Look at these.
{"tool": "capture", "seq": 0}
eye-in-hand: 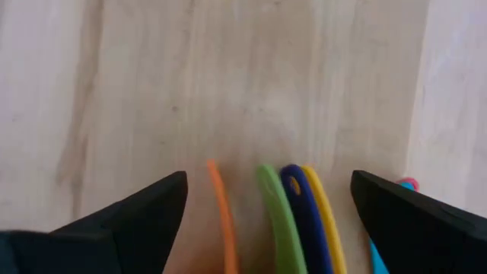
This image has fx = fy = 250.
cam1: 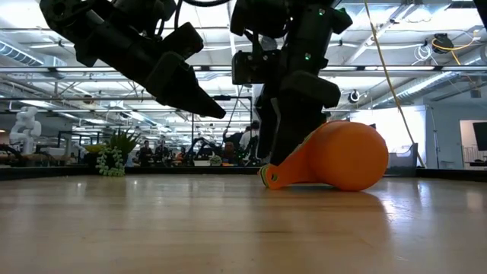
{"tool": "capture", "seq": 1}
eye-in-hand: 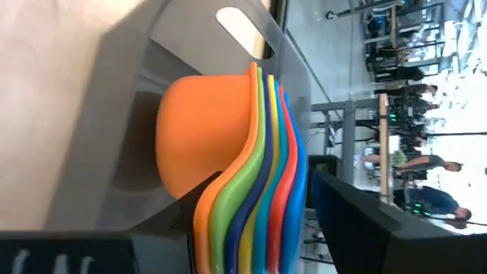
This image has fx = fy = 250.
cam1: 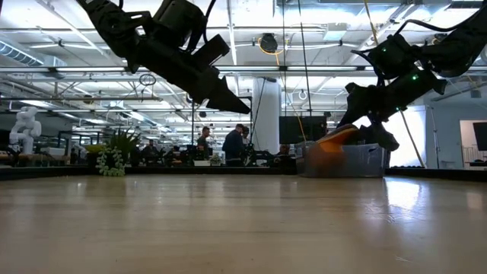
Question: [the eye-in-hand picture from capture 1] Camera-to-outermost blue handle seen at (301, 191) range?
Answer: That's 8.7 cm.

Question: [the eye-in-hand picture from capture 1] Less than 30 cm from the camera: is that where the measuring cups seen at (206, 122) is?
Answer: Yes.

